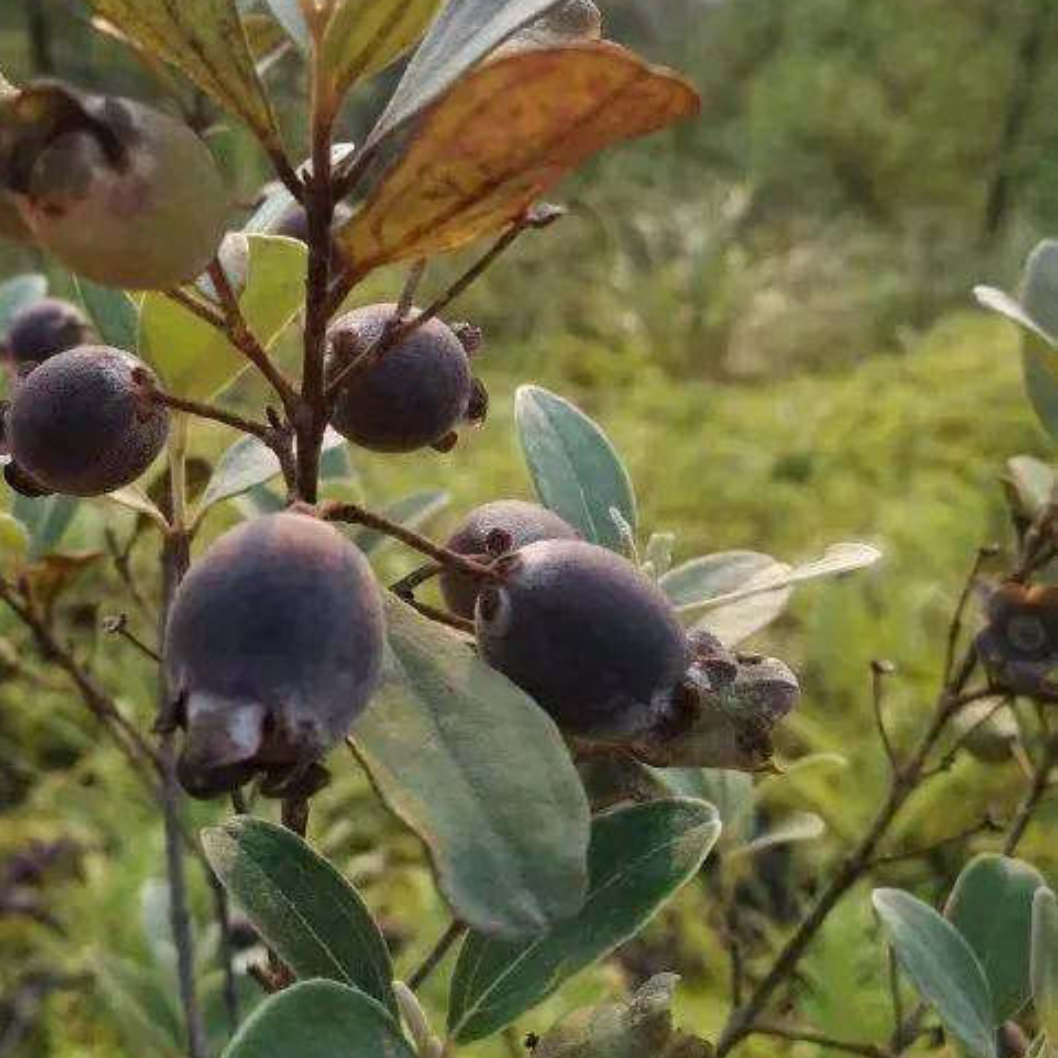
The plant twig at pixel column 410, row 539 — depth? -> 16.9 centimetres
